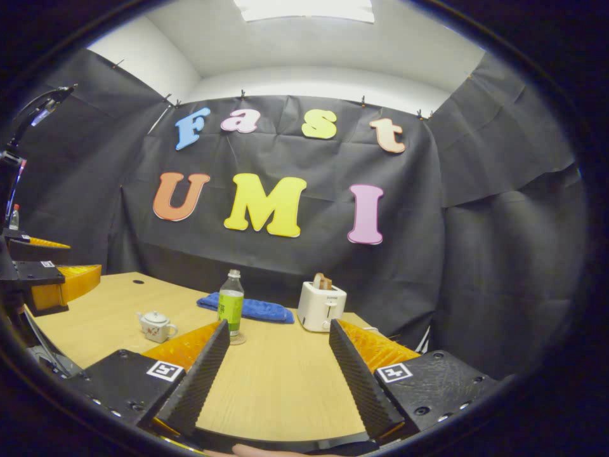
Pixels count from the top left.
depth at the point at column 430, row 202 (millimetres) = 867
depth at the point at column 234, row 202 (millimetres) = 939
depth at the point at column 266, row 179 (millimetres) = 967
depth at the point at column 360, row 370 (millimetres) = 78
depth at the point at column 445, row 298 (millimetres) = 704
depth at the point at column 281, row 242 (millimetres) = 893
